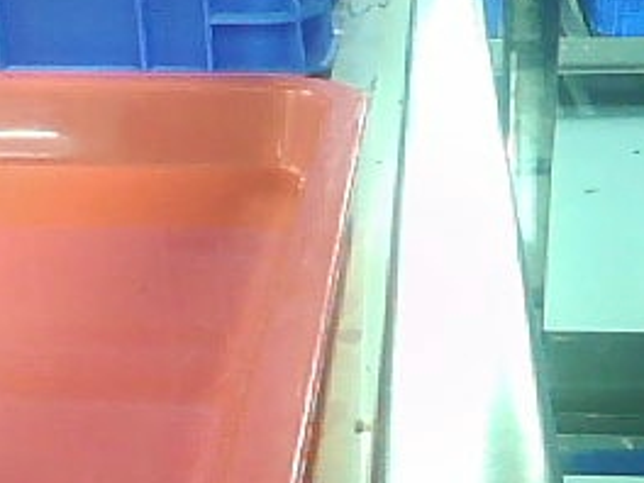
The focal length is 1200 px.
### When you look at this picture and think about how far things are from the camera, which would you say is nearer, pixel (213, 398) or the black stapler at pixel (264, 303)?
not visible

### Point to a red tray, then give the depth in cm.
(76, 142), 43.8 cm

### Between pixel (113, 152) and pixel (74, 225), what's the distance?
4.9 cm

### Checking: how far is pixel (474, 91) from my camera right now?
48.7 cm

